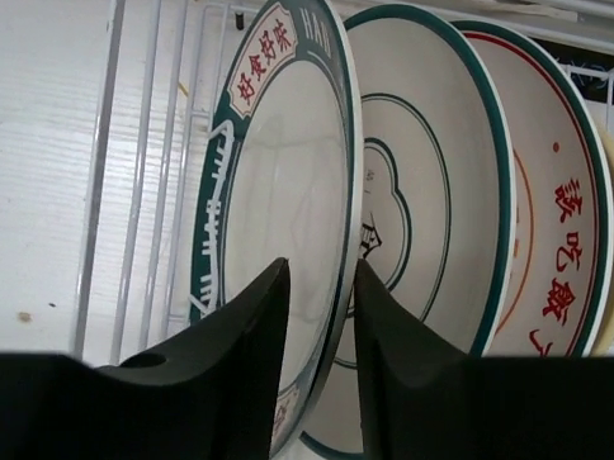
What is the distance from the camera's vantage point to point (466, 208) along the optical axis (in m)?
0.156

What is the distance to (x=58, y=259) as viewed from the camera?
0.943ft

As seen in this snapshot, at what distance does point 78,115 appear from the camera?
28.8 cm

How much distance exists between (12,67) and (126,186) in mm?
91

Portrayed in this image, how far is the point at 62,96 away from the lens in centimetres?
28.7

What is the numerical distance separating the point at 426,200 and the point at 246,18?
184mm

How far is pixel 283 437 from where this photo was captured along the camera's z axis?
0.154 metres

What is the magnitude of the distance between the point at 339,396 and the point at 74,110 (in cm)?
21.6

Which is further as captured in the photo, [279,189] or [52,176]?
[52,176]

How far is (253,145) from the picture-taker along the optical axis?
241 mm

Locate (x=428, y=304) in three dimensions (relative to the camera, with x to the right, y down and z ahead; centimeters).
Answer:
(4.2, 2.6, 17.0)

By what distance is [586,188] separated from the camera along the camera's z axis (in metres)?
0.145

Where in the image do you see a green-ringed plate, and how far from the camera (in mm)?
(425, 132), 178 mm

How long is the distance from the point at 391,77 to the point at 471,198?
6.4 centimetres

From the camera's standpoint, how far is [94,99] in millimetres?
289

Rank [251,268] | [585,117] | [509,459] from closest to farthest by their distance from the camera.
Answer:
[509,459], [585,117], [251,268]

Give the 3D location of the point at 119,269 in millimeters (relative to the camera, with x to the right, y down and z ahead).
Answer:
(-106, 22, 290)

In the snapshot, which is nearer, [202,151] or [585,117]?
[585,117]
